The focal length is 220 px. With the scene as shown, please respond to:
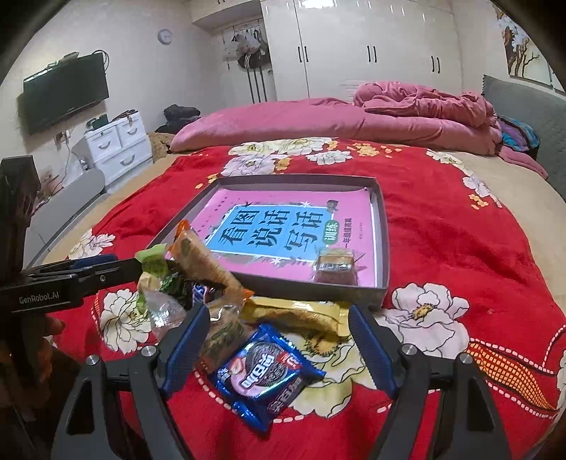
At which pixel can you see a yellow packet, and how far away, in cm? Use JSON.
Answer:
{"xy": [297, 312], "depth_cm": 17.2}

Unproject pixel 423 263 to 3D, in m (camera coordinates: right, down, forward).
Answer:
(0.167, 0.018, 0.215)

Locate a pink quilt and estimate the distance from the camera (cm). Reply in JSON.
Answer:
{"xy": [390, 110], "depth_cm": 55.8}

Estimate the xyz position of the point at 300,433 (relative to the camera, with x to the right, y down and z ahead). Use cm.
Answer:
(1.4, 13.2, 11.1)

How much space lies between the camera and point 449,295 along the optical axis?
164 mm

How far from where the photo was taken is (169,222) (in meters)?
0.30

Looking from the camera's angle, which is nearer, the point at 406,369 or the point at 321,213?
the point at 406,369

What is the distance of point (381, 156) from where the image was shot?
0.44 m

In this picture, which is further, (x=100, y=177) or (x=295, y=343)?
(x=100, y=177)

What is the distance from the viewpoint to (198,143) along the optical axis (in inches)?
29.46

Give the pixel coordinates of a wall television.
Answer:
(63, 92)

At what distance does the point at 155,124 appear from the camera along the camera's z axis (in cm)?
170.9

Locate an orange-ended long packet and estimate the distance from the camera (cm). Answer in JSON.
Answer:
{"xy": [205, 265], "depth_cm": 18.8}

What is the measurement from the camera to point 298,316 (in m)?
0.17

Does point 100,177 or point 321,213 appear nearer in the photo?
point 321,213

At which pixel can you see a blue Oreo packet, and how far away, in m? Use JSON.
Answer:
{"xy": [263, 375], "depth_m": 0.137}

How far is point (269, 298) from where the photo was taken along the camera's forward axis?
0.19m

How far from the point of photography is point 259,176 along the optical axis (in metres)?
0.39

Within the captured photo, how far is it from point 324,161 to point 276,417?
433 millimetres

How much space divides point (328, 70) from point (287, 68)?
48.2cm

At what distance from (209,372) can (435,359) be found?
0.16m

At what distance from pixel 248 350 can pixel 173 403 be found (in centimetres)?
8.9
